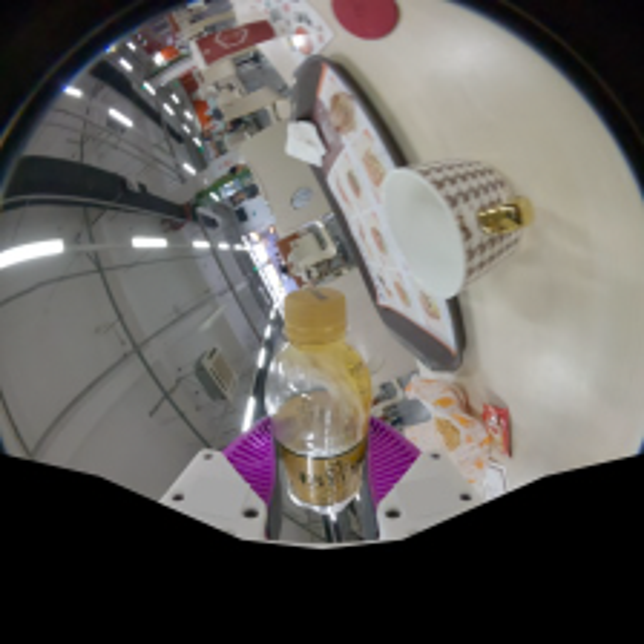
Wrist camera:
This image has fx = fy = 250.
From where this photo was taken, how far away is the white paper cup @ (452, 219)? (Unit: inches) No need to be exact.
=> That's 4 in.
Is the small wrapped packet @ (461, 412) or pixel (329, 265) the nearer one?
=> I'd say the small wrapped packet @ (461, 412).
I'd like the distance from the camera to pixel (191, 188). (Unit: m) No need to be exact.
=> That's 5.41 m.
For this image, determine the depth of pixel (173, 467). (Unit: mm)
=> I'd say 2742 mm.
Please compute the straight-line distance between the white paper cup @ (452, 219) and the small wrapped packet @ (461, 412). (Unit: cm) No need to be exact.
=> They're about 26 cm apart.
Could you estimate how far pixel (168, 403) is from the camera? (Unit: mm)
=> The camera is 3325 mm from pixel (168, 403).
